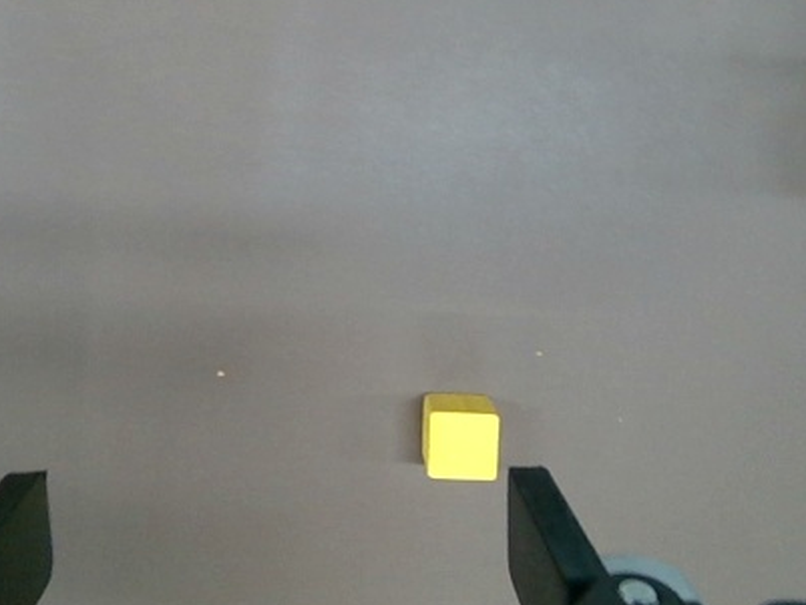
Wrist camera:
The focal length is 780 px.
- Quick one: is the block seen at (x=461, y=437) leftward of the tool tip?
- Nope
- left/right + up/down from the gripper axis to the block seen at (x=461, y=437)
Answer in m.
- It's 0.108m to the right and 0.155m down in the gripper's frame.
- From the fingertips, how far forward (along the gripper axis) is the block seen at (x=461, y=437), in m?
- The block seen at (x=461, y=437) is 0.377m ahead.
